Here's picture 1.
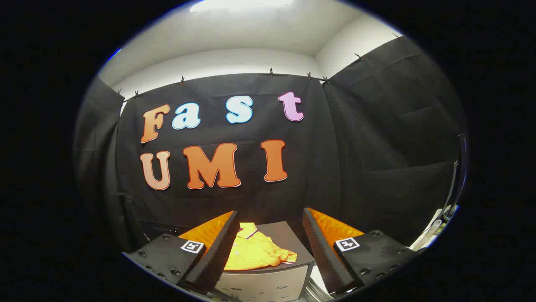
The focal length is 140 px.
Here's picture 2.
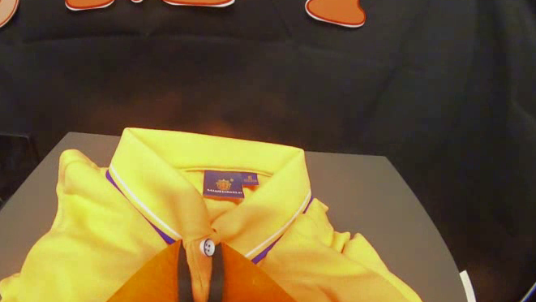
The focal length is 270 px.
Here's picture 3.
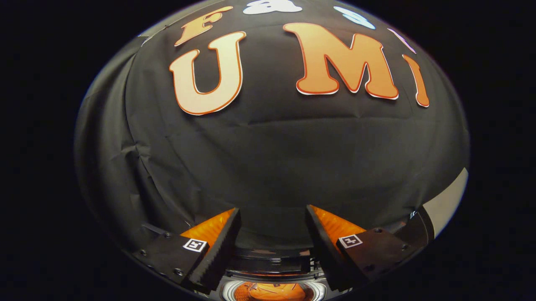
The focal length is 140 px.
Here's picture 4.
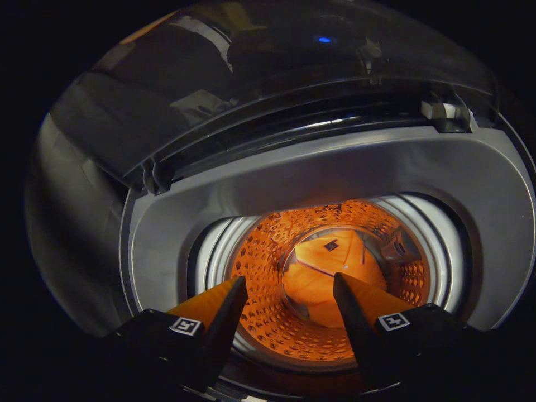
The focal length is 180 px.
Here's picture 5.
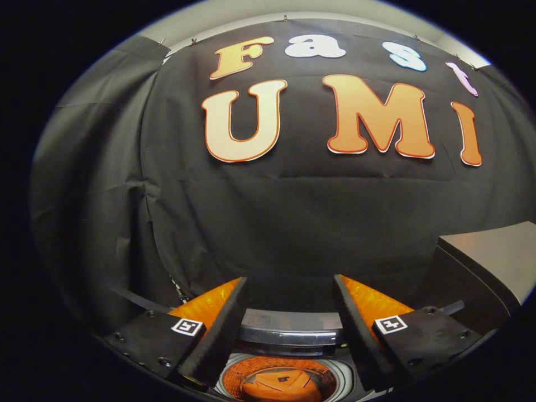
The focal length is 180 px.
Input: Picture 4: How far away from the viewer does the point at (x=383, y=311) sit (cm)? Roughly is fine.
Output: 7 cm.
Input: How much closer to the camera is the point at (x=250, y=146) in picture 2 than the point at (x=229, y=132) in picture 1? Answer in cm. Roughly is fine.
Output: 70 cm.
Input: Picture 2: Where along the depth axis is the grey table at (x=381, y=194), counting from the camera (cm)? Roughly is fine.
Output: 27 cm.
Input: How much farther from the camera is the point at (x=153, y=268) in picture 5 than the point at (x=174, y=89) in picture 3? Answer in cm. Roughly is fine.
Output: 27 cm.
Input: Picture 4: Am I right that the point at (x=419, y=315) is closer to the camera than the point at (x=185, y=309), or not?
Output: Yes.
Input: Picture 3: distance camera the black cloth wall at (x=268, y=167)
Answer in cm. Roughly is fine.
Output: 47 cm.
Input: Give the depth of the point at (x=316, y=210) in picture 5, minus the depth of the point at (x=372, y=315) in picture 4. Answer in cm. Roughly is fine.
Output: 49 cm.
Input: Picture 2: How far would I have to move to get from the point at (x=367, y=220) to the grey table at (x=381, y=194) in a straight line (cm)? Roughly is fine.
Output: 5 cm.
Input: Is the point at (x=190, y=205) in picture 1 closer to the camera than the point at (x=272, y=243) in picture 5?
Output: No.
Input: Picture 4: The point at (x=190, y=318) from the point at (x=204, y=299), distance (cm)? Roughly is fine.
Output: 3 cm.
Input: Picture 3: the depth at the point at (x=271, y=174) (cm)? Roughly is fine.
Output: 48 cm.
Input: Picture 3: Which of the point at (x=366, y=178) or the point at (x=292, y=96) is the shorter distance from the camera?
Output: The point at (x=292, y=96).
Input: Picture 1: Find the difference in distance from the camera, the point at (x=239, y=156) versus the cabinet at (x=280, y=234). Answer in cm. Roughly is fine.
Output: 45 cm.
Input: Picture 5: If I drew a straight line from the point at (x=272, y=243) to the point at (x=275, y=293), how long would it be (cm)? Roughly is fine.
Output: 27 cm.
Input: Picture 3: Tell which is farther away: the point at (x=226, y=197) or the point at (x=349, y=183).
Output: The point at (x=226, y=197).
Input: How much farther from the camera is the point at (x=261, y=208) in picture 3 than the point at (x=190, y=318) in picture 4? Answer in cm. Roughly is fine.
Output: 50 cm.
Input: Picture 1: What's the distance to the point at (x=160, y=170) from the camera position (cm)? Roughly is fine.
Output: 77 cm.
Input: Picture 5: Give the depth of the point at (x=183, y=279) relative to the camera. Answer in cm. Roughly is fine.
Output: 71 cm.
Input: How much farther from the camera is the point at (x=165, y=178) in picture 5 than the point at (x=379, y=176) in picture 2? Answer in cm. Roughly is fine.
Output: 36 cm.
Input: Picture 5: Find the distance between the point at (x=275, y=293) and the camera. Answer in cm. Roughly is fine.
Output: 66 cm.
